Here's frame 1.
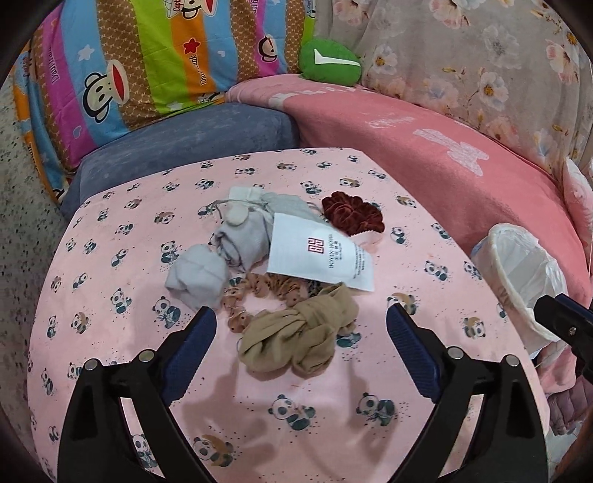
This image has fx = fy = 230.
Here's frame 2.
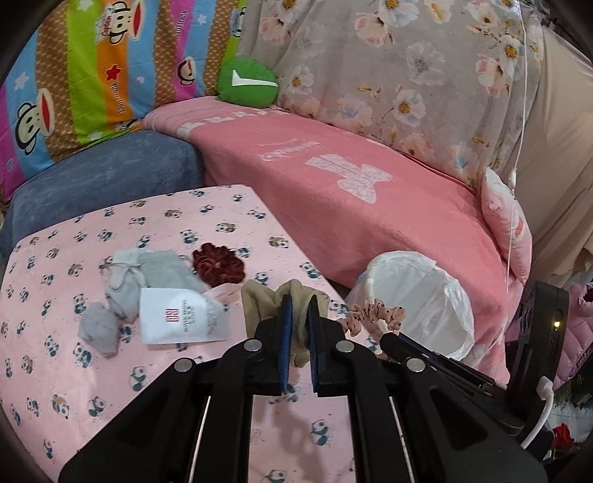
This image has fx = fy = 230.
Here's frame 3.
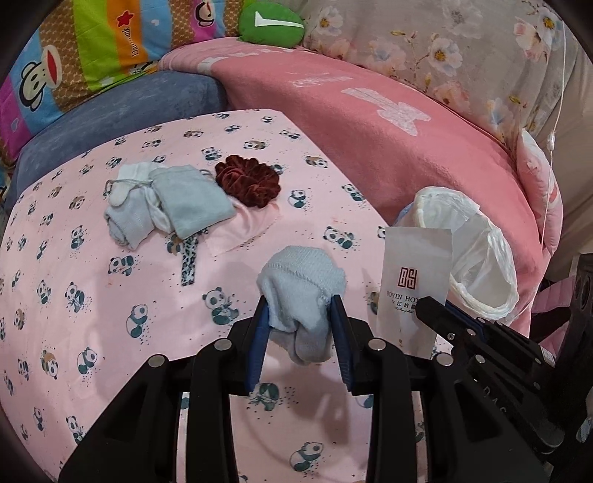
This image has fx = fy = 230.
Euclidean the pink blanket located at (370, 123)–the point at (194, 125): 0.340 m.
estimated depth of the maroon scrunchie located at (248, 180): 0.235 m.
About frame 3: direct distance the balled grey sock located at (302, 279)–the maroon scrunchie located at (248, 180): 0.163 m.
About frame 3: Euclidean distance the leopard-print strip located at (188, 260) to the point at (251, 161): 0.146 m.
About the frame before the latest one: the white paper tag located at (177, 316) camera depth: 0.221 m.
